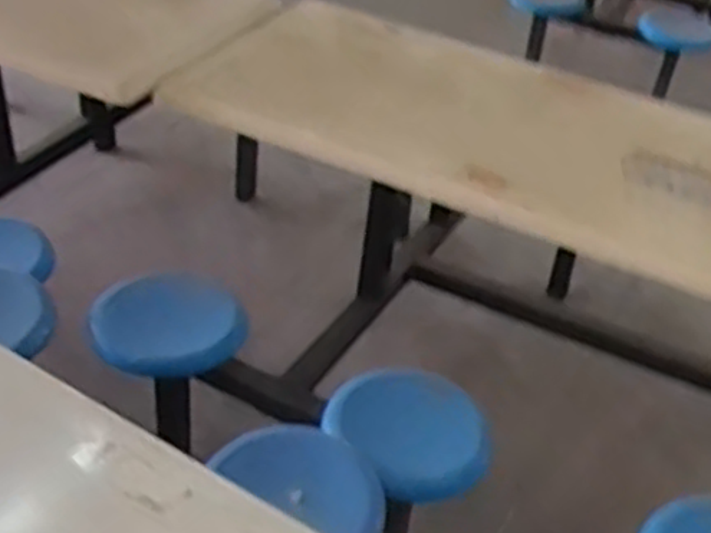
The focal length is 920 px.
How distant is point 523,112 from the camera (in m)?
1.767

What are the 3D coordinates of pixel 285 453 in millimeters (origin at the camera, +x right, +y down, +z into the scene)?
(-111, 294, 1451)

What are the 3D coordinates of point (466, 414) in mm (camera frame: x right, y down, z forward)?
(186, 248, 1537)

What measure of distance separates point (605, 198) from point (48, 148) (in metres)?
1.470

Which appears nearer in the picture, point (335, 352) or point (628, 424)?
point (335, 352)

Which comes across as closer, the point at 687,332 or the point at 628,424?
the point at 628,424

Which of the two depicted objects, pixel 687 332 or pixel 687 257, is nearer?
pixel 687 257

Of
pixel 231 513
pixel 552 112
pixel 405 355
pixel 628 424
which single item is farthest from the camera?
pixel 405 355

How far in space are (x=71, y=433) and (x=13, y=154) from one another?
3.955ft

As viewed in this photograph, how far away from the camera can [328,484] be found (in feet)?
4.629

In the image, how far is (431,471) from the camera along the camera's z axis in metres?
1.445

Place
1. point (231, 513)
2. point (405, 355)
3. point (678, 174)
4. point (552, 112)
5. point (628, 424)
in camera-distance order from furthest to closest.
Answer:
point (405, 355) → point (628, 424) → point (552, 112) → point (678, 174) → point (231, 513)

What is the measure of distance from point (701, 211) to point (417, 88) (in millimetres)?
599

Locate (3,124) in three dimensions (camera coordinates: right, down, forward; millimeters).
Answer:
(-800, -323, 2114)

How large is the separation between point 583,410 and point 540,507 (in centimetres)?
28.0

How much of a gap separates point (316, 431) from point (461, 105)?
0.714 metres

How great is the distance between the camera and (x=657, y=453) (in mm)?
1996

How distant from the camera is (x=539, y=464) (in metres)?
2.000

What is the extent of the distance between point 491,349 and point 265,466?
3.377ft

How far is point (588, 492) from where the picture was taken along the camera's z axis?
1.968 meters

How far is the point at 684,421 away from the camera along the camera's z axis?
2011 mm

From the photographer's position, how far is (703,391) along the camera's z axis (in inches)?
79.93

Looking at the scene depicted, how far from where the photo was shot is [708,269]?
1.621 meters
